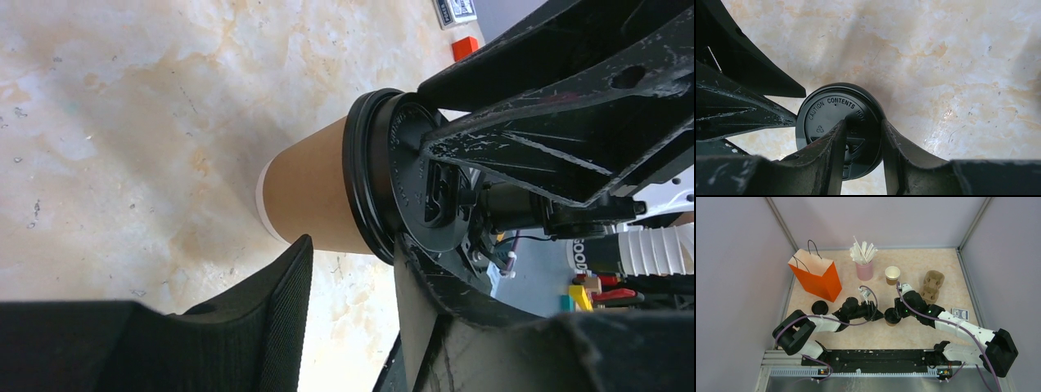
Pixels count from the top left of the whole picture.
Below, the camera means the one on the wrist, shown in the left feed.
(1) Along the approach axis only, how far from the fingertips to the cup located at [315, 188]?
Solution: 25 mm from the fingertips.
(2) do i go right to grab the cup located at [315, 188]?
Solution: No.
